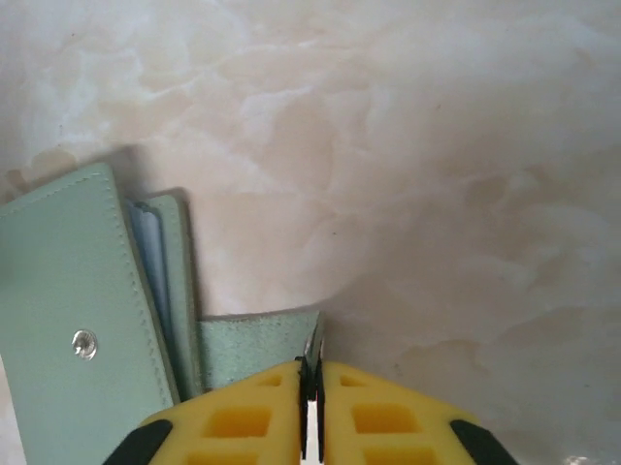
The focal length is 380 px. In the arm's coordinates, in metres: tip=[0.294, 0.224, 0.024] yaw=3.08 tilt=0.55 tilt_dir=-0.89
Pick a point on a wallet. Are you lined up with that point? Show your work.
Wallet: at (104, 341)
Where the gripper would land: (333, 359)
Offset right in the picture ≈ -0.067 m
Offset up in the picture ≈ 0.002 m
Picture right, in the arm's axes = (cos(yaw), sin(yaw)) = (cos(3.08), sin(3.08)) = (-0.998, 0.062)
Picture up, in the arm's axes = (-sin(yaw), cos(yaw)) = (-0.062, -0.998)
Move = offset right × picture right + offset up × picture up = -0.067 × (-0.998, 0.062) + 0.002 × (-0.062, -0.998) = (0.067, -0.006) m
Target = tip + move = (0.294, 0.224) + (0.067, -0.006) = (0.361, 0.218) m
Distance to move = √(0.067² + (-0.006)²) = 0.067 m
Lined up (within 0.02 m)? 0.067 ≥ 0.02, so no
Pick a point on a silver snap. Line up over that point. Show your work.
Silver snap: at (84, 341)
Where the gripper would land: (333, 359)
Offset right in the picture ≈ -0.075 m
Offset up in the picture ≈ 0.001 m
Picture right, in the arm's axes = (cos(yaw), sin(yaw)) = (cos(3.08), sin(3.08)) = (-0.998, 0.062)
Picture up, in the arm's axes = (-sin(yaw), cos(yaw)) = (-0.062, -0.998)
Move = offset right × picture right + offset up × picture up = -0.075 × (-0.998, 0.062) + 0.001 × (-0.062, -0.998) = (0.075, -0.006) m
Target = tip + move = (0.294, 0.224) + (0.075, -0.006) = (0.369, 0.218) m
Distance to move = √(0.075² + (-0.006)²) = 0.075 m
Lined up before moving (within 0.02 m)? 0.075 ≥ 0.02, so no
